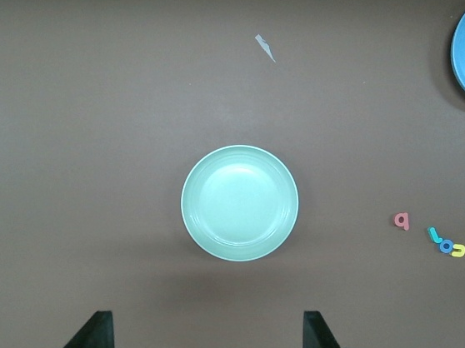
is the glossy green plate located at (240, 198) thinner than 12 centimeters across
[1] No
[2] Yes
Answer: [1]
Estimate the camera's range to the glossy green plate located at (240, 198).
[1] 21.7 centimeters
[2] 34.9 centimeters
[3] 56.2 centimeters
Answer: [3]
